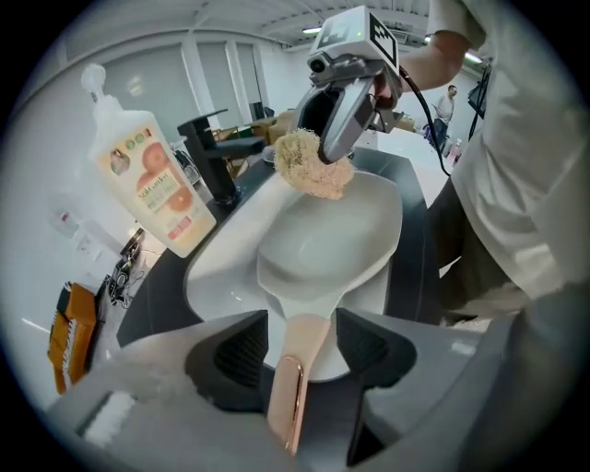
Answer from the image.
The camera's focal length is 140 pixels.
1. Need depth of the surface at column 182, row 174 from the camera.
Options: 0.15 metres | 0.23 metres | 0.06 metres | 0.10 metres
0.15 metres
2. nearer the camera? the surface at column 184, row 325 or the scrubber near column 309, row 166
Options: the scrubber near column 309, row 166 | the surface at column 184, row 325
the scrubber near column 309, row 166
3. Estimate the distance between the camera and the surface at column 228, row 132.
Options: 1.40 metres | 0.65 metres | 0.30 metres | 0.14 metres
1.40 metres
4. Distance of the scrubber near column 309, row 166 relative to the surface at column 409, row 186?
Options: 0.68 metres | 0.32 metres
0.32 metres
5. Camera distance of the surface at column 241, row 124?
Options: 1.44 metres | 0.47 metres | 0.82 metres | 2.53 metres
2.53 metres
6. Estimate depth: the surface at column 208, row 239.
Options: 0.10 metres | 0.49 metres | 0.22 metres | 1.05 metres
0.22 metres
